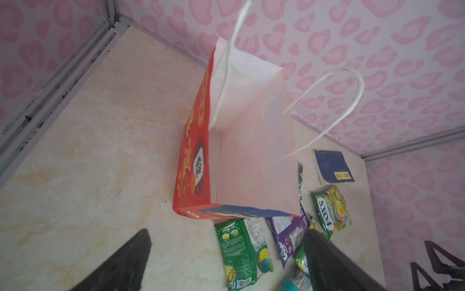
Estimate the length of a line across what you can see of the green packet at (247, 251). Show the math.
Actual size: about 11.3 cm
Edges: (222, 257), (267, 248)
Size in pixels = sqrt((267 - 222)^2 + (257 - 248)^2) = 46 px
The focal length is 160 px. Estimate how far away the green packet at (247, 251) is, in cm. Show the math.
Depth = focal length * actual size / size in pixels = 160 * 11.3 / 46 = 39.3 cm
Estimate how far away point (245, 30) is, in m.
0.475
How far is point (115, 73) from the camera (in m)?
0.426
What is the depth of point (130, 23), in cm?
50.7
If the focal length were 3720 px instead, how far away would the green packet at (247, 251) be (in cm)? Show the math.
Depth = focal length * actual size / size in pixels = 3720 * 11.3 / 46 = 913.8 cm
